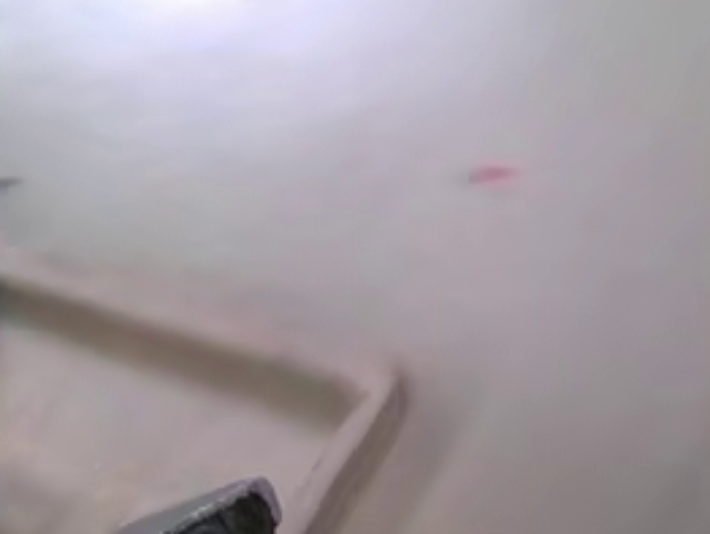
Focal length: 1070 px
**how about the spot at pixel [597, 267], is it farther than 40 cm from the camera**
no

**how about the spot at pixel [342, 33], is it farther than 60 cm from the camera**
no

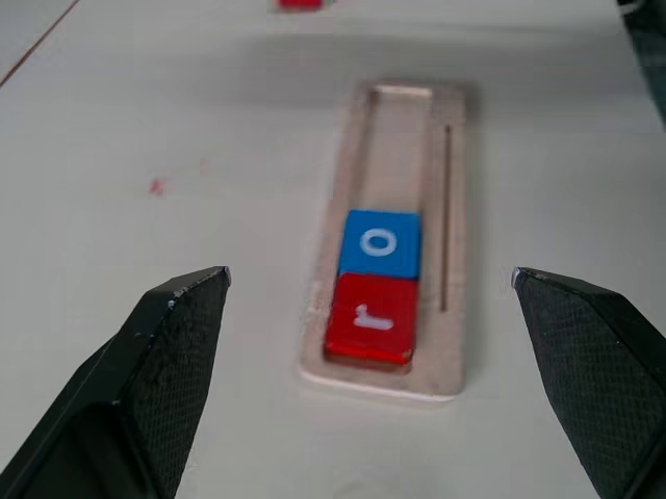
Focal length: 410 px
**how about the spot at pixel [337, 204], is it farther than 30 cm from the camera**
no

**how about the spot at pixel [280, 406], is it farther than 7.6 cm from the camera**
yes

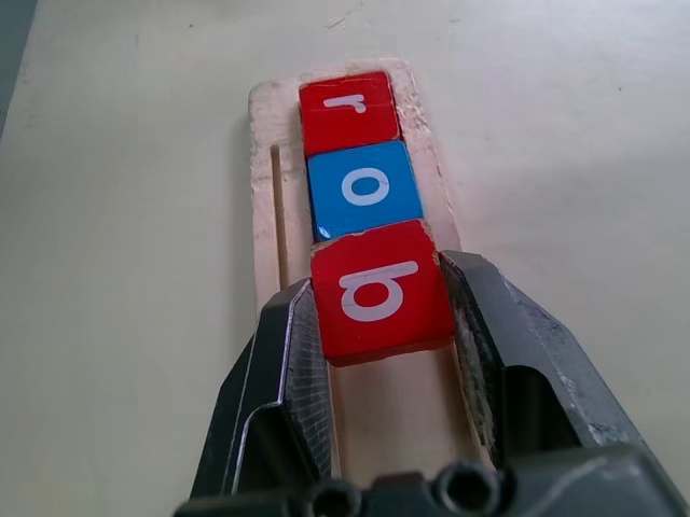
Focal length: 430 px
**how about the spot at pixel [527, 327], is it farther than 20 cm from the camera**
no

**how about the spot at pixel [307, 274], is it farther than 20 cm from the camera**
no

